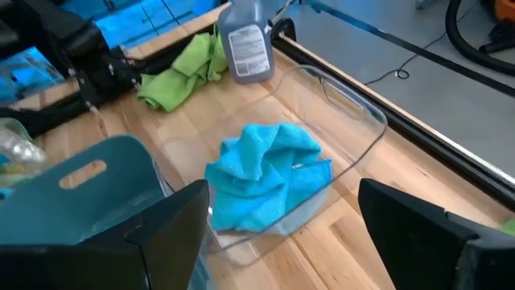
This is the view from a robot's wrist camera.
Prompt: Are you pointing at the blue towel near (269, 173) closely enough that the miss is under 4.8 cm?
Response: No.

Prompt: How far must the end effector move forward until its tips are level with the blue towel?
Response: 22.2 cm.

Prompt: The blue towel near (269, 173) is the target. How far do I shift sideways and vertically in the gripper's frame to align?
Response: Left by 0.2 cm; down by 10.5 cm.

